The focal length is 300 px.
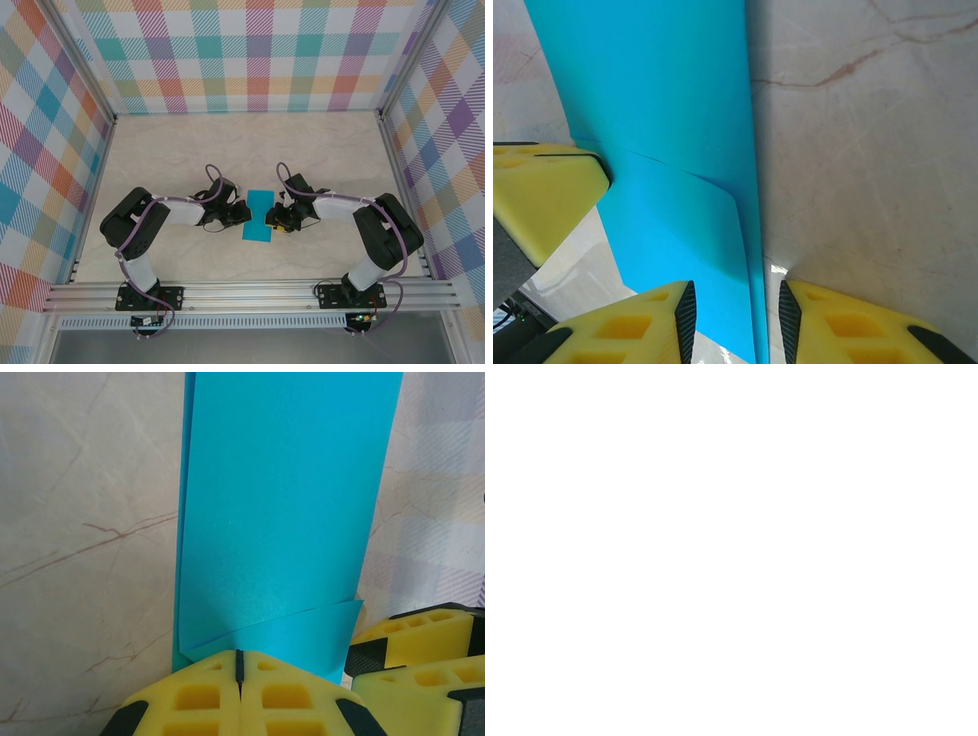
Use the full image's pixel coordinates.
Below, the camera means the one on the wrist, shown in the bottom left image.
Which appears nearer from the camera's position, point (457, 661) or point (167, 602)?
point (167, 602)

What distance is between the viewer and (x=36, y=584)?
0.053m

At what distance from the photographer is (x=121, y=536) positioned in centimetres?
6.2

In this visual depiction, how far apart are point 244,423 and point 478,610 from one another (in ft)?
0.506

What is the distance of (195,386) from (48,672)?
2.65 inches

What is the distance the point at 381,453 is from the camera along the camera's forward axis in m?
0.134

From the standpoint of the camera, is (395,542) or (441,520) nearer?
(395,542)

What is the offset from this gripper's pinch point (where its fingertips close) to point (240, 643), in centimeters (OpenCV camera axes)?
(0.0, -0.7, 0.1)

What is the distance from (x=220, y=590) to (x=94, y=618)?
34mm

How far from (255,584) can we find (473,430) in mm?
259

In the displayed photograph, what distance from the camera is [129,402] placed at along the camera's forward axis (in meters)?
0.058

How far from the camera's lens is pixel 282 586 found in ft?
0.339

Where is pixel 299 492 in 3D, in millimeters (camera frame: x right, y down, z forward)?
(21, -21, 100)

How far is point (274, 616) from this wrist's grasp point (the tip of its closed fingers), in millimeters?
21

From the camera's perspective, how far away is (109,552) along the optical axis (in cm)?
6.1

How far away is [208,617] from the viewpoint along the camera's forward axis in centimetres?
8.3

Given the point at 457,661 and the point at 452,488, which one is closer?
the point at 457,661

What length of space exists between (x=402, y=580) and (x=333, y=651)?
0.088 meters

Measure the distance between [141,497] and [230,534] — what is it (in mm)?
27

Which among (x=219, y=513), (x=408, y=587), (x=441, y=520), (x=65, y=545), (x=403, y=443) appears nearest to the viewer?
(x=65, y=545)

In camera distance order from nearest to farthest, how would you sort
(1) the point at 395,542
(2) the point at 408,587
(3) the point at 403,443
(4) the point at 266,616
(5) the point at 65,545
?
(5) the point at 65,545
(4) the point at 266,616
(3) the point at 403,443
(1) the point at 395,542
(2) the point at 408,587

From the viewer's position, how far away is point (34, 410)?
0.157ft

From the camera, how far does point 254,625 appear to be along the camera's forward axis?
9.8 cm

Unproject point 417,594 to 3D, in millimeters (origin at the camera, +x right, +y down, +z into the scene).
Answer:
(138, 30, 227)

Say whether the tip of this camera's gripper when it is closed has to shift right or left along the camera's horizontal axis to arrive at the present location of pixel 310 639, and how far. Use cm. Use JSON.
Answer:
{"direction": "right", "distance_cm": 3.0}

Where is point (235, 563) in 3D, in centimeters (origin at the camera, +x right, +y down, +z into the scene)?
(-0.1, 0.2, 8.6)

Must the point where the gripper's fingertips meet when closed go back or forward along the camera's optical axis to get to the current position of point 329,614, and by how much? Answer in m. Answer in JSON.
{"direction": "forward", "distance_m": 0.039}
